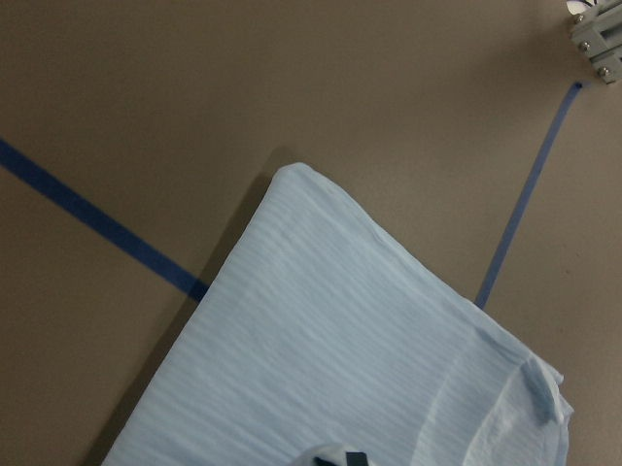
Tell me how far into the scene the point at <523, 322> sits, measured from the camera. Answer in millimeters.
Answer: approximately 355 mm
From where the camera stands, is the point at <598, 73> or the point at <251, 440> closer?
Answer: the point at <251, 440>
How far back from the lens is the point at <579, 352> in millimeters?
Answer: approximately 381 mm
620 mm — is the point at <445, 221> closer than that to the camera?
Answer: yes
Roughly how far is the point at <579, 352> from the point at <567, 202> in the actual scene in millimeters?
Answer: approximately 129 mm
